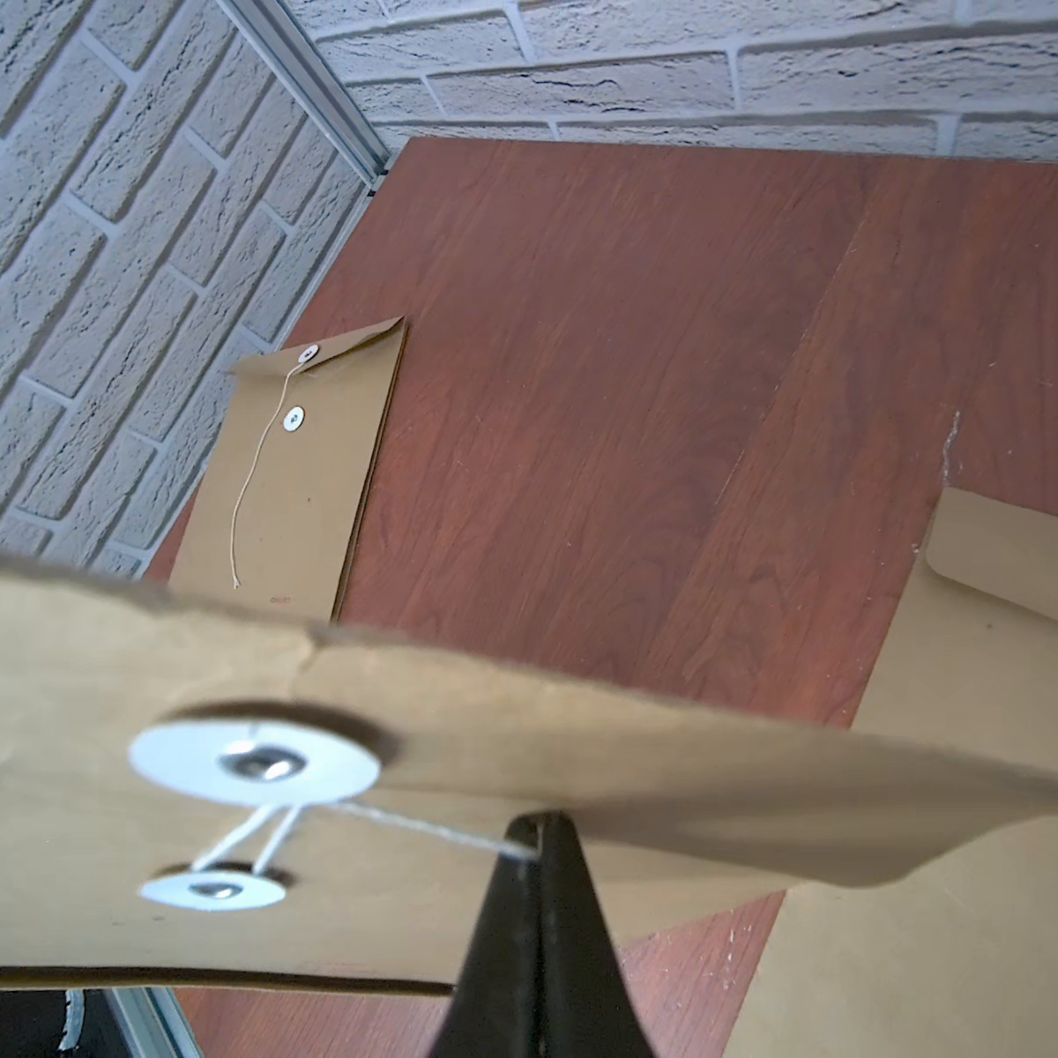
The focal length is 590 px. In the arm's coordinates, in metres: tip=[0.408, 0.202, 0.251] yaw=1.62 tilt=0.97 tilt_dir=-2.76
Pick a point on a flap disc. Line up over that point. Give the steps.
Flap disc: pixel (257, 760)
Going straight down, the gripper lands at: (608, 849)
Offset right in the picture ≈ -0.018 m
Offset up in the picture ≈ 0.011 m
Picture right, in the arm's axes = (cos(yaw), sin(yaw)) = (cos(1.62), sin(1.62)) = (-0.049, 0.999)
Picture up, in the arm's axes = (-sin(yaw), cos(yaw)) = (-0.999, -0.049)
Move = offset right * picture right + offset up * picture up = -0.018 * (-0.049, 0.999) + 0.011 * (-0.999, -0.049) = (-0.010, -0.019) m
New position = tip + move = (0.408, 0.202) + (-0.010, -0.019) = (0.398, 0.183) m
Length of the move = sqrt((-0.010)^2 + (-0.019)^2) = 0.021 m
Lined up before moving (within 0.02 m)? 0.021 >= 0.02, so no
